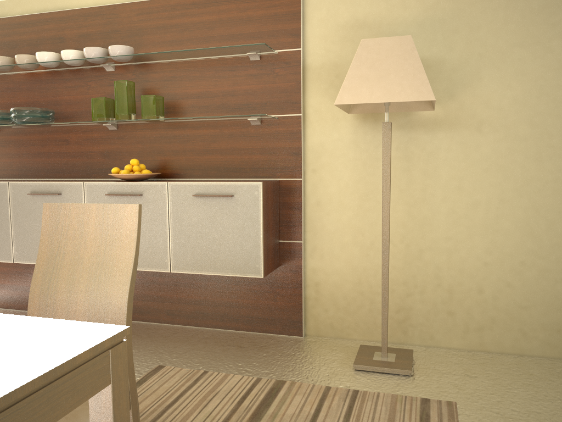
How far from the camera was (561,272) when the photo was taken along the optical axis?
2.77 metres

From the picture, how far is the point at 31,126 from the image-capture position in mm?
3463

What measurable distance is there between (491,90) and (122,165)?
97.2 inches

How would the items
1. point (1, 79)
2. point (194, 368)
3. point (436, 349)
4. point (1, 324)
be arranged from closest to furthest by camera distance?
point (1, 324), point (194, 368), point (436, 349), point (1, 79)

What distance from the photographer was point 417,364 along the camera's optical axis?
2763mm

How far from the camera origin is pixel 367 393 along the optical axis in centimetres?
242

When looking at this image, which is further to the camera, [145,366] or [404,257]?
[404,257]

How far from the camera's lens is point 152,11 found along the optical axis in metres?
3.30

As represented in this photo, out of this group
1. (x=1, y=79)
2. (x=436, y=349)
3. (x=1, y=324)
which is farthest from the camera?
(x=1, y=79)

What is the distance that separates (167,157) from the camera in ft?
11.1

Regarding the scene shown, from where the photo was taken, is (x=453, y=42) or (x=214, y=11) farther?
(x=214, y=11)

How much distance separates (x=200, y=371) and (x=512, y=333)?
1.83 metres

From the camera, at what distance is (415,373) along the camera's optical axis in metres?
2.64

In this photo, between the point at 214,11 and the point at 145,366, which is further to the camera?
the point at 214,11

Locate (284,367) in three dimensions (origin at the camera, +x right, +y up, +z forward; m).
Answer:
(0.02, -0.88, 2.74)

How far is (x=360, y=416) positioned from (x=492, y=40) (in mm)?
2146

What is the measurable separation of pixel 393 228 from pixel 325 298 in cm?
64

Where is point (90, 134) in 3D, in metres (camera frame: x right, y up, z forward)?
(-1.38, 0.55, 3.53)

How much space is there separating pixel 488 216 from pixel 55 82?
312 centimetres

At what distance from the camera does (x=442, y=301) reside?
2.97 m

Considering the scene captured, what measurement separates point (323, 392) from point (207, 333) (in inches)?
44.4

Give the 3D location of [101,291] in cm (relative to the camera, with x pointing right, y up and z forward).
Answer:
(-55, -25, 150)

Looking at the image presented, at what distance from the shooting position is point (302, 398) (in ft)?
7.77
